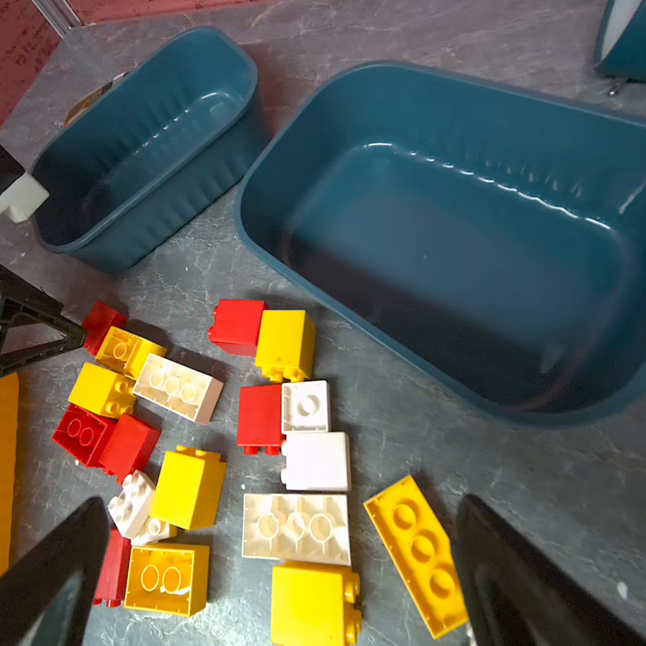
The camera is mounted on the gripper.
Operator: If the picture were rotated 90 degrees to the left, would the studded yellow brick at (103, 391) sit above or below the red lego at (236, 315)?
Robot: Below
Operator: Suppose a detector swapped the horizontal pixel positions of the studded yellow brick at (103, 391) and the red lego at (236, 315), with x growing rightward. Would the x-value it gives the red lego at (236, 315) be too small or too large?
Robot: Too small
